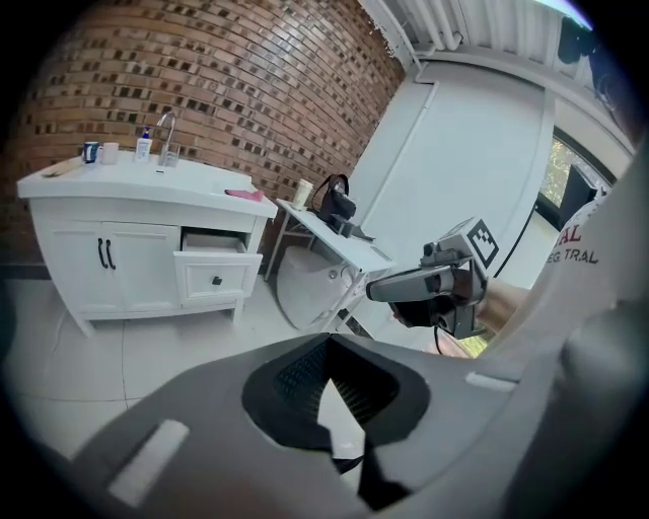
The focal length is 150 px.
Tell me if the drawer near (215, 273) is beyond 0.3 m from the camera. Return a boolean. True
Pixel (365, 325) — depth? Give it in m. 1.385 m.
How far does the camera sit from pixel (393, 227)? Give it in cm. 137.6 cm.
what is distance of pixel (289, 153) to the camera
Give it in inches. 46.8 in.
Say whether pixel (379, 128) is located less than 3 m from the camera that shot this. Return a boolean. True
